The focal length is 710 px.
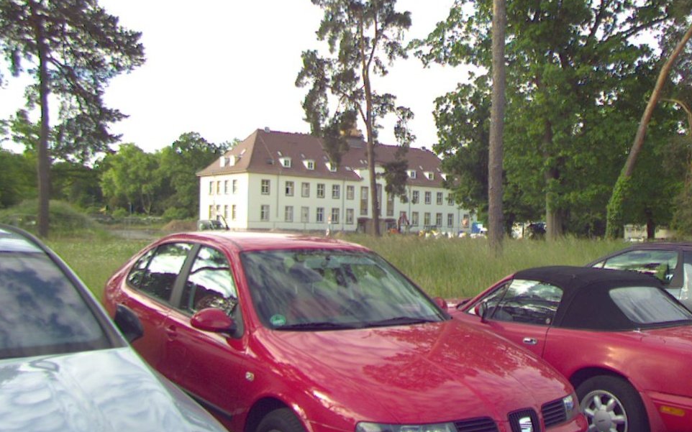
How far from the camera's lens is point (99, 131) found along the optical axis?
149 feet

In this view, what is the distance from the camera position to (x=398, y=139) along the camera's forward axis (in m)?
58.0

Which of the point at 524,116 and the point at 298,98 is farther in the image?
the point at 298,98

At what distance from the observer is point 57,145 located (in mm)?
45624

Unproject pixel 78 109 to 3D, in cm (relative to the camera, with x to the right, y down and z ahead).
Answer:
(-1694, -648, 4665)

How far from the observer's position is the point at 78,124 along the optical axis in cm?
4457

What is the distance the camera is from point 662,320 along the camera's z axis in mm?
5035

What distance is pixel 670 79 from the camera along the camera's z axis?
1706 inches

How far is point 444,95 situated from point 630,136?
3468 cm

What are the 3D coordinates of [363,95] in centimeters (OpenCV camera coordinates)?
(157, -948, 5888)

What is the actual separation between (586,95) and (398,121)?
14.9m

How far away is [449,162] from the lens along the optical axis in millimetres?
71104

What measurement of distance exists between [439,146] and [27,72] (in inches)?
1758

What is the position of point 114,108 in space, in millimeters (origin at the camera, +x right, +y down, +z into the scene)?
(-14712, -6609, 46601)

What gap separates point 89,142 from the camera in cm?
4425

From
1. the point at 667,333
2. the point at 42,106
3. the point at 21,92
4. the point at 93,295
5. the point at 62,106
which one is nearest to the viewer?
the point at 93,295

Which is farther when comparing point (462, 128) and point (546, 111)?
point (462, 128)

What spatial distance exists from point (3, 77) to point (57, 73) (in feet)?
10.4

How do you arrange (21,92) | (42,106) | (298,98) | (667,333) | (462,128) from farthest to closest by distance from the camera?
(462,128) > (298,98) > (42,106) > (21,92) > (667,333)

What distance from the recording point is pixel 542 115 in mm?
45302

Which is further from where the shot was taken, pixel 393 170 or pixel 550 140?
pixel 393 170

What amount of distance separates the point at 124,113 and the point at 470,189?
37.6 metres

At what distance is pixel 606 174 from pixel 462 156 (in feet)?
97.6
